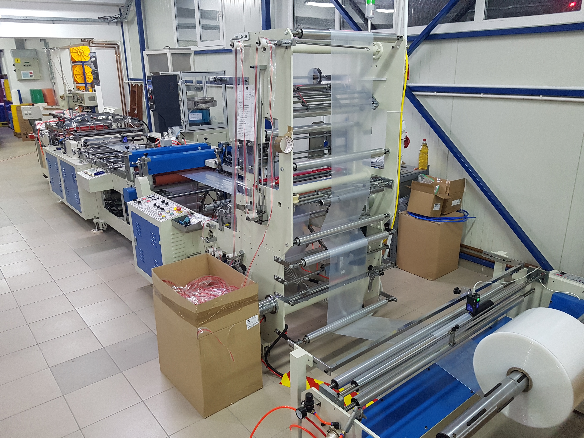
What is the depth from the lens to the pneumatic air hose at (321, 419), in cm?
166.0
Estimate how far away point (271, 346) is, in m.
2.62
